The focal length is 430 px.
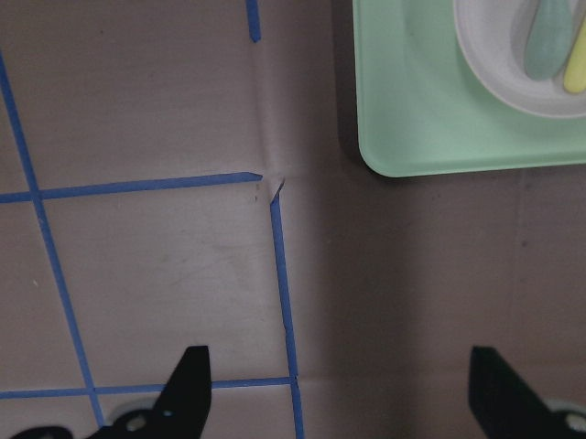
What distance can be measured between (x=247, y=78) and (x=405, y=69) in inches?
5.57

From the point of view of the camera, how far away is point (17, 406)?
0.52 meters

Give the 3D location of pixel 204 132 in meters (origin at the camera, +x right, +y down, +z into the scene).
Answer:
(-0.091, -0.082, 0.404)

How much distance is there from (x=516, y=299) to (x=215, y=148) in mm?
347

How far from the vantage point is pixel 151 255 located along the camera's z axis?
44.6 centimetres

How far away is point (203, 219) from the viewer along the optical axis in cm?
43.2

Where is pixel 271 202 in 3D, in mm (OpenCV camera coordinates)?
(-29, -16, 425)

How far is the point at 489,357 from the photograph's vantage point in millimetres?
125

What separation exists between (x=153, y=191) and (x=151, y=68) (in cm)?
11.6

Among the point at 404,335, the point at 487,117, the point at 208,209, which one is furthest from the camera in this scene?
the point at 404,335

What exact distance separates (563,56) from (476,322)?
0.27m

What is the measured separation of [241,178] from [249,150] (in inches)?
1.16

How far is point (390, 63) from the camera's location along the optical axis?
0.38 metres

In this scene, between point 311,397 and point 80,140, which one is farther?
point 311,397

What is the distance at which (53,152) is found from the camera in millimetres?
414

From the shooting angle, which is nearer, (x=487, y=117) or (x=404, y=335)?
(x=487, y=117)

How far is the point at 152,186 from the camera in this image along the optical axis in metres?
0.42

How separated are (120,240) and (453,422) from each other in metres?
0.43

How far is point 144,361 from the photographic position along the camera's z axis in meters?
0.49

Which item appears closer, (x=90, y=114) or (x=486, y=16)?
(x=486, y=16)

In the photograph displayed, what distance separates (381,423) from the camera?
50.8 centimetres

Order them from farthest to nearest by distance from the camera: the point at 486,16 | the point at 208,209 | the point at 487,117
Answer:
the point at 208,209 > the point at 487,117 > the point at 486,16

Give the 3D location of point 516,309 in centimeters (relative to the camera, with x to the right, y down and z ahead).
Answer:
(23.0, 9.7, 45.5)
